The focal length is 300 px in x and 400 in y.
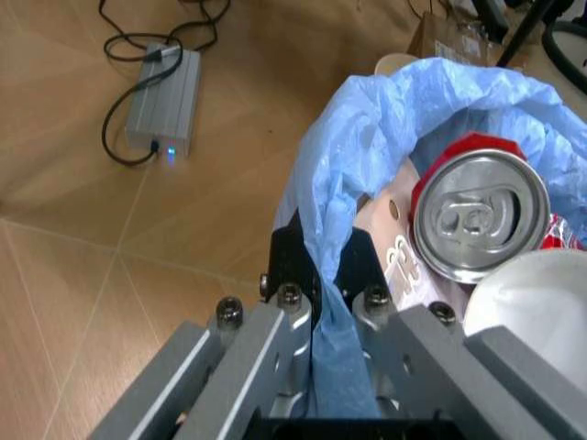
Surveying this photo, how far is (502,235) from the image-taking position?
0.398ft

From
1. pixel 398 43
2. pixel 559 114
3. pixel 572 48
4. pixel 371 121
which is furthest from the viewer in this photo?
pixel 398 43

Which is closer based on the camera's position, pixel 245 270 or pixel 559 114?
pixel 559 114

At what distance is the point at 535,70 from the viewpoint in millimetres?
450

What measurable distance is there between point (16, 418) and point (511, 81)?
0.648 metres

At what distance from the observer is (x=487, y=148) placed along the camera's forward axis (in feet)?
0.367

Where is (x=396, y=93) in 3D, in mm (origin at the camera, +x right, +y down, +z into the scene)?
(45, -41, 125)

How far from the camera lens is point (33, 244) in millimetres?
535

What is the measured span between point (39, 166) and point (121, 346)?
0.347 meters

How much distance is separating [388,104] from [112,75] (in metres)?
0.831

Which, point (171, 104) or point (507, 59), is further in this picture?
point (507, 59)

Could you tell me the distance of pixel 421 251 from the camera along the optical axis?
0.130m

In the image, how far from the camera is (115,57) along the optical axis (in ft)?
2.528

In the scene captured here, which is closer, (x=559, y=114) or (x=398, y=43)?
(x=559, y=114)

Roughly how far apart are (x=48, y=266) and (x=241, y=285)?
0.347 meters

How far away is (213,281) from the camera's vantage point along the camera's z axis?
586 millimetres

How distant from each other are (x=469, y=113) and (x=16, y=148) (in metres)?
0.802

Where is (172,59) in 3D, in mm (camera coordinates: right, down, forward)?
(-305, -314, 757)

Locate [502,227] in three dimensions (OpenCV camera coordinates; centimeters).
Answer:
(8.7, 0.2, 12.0)

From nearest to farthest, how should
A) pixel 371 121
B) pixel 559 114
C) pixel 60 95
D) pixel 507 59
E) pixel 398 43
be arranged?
pixel 371 121
pixel 559 114
pixel 60 95
pixel 507 59
pixel 398 43

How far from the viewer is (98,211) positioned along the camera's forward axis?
23.18 inches

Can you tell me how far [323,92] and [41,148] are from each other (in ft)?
2.379

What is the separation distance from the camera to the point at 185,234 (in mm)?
614
